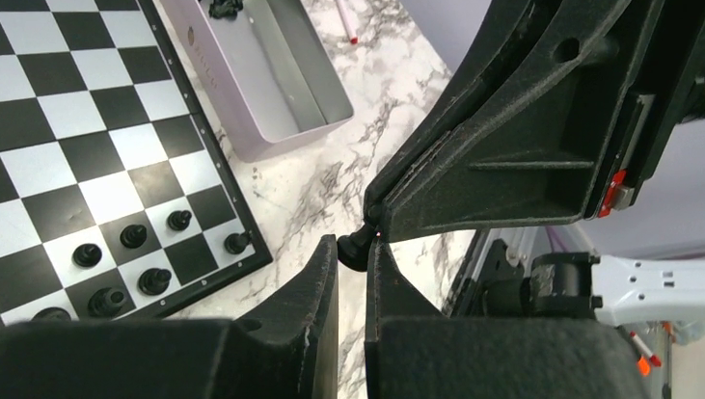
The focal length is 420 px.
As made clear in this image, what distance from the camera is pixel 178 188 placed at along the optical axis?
334 mm

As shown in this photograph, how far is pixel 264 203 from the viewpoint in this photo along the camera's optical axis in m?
0.393

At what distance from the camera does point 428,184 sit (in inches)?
5.26

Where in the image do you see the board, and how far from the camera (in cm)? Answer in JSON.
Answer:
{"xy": [80, 101], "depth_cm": 30.9}

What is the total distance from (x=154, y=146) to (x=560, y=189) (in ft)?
0.966

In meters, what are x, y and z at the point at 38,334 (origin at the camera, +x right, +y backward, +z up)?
(-0.025, -0.035, -0.011)

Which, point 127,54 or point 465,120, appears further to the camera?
point 127,54

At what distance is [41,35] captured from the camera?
1.002 feet

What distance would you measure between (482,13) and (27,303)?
0.615 meters

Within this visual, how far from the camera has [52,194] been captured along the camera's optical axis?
284 mm

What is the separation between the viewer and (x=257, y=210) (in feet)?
1.270

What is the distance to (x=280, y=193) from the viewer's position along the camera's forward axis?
40.6 cm

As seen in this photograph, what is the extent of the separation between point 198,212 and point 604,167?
287 mm

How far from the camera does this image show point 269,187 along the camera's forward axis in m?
0.400

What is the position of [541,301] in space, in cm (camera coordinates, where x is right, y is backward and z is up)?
(20.5, -44.0, -11.0)

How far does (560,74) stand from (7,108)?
330mm

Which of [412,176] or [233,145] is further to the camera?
[233,145]

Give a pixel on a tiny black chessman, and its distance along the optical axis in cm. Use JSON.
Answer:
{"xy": [354, 243], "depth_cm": 13.6}

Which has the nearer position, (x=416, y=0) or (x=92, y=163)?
(x=92, y=163)
